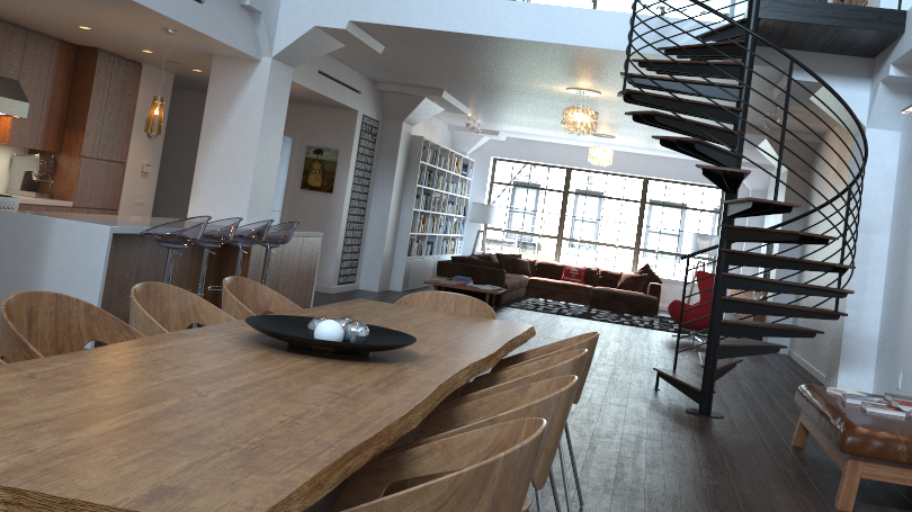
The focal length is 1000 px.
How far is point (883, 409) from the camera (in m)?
5.970
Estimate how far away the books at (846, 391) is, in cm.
657.9
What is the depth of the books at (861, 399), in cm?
625.6
